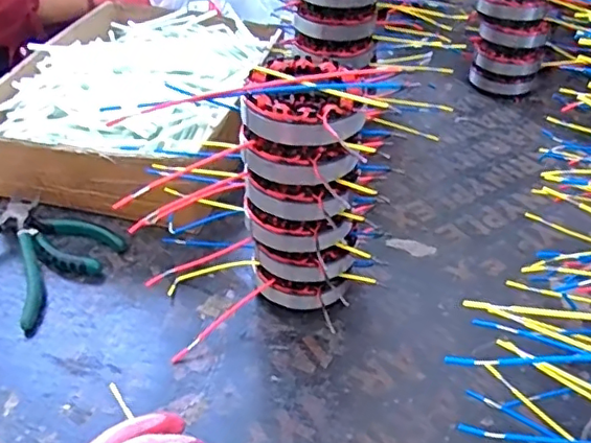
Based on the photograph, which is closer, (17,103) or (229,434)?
(229,434)

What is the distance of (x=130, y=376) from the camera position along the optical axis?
46.5 cm

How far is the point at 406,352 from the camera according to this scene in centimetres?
48.1

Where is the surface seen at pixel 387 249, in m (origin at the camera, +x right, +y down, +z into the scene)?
(0.088, 0.026, 0.571)

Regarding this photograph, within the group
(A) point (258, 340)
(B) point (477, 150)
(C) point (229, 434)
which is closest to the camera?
(C) point (229, 434)

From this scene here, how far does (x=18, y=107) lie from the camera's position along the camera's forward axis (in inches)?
23.78

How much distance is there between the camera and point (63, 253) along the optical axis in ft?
1.81

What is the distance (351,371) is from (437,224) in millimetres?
203

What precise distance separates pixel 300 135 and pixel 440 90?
48.7 centimetres

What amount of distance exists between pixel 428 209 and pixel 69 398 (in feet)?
1.24

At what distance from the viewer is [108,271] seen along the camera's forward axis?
1.782ft

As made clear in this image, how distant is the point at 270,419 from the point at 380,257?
191 mm

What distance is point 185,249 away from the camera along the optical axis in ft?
1.85

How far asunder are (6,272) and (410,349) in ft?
1.18

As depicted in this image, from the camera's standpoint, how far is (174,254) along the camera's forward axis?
0.56 m

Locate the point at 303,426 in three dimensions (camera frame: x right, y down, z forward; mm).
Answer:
(6, 147, 434)

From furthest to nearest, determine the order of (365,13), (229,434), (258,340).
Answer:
(365,13) > (258,340) > (229,434)

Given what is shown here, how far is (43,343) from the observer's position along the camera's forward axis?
487 mm

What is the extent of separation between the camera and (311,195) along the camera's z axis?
1.413 ft

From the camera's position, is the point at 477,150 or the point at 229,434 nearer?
the point at 229,434

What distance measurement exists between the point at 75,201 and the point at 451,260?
1.200ft

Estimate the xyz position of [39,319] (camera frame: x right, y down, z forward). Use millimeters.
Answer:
(-211, 81, 504)
